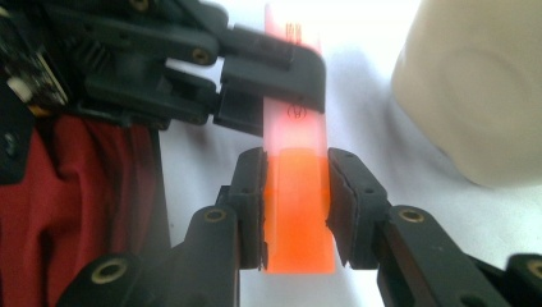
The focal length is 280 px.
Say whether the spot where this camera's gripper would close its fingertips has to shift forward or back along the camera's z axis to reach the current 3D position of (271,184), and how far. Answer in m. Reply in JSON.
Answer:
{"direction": "back", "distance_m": 0.030}

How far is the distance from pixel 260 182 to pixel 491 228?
0.12m

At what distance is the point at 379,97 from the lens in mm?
158

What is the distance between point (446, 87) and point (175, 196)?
147 mm

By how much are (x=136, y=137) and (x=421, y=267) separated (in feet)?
0.97

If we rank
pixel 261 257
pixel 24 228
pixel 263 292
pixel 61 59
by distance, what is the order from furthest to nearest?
pixel 24 228, pixel 263 292, pixel 61 59, pixel 261 257

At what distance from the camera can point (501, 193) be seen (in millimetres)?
134

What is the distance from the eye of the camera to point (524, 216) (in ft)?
0.42

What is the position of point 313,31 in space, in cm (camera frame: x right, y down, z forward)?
(1.4, -4.0, 9.2)

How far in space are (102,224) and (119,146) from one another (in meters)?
0.08

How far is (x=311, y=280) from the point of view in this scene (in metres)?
0.14

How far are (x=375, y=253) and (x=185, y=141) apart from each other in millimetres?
134

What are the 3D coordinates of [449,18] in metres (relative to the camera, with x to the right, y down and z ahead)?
(0.054, -0.041, 0.083)

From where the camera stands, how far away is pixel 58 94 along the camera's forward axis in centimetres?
10.9

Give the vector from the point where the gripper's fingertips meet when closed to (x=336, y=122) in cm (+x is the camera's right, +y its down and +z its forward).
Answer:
(2.9, -2.4, 4.7)

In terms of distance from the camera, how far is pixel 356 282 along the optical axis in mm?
136

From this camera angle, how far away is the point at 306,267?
0.262 feet

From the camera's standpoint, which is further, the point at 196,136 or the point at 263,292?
the point at 196,136

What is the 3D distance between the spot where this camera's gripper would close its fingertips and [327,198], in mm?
31

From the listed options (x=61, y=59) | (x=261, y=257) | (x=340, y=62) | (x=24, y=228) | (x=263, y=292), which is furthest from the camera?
(x=24, y=228)

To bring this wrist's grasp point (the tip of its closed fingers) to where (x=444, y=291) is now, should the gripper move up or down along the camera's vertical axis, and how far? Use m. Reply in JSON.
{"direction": "down", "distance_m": 0.017}

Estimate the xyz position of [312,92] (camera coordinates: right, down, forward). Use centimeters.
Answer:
(1.2, -1.8, 8.1)

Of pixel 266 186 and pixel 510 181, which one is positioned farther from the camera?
pixel 510 181

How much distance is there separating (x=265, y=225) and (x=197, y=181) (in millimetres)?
96

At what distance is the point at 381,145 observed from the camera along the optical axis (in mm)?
151

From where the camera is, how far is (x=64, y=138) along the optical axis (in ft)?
0.89
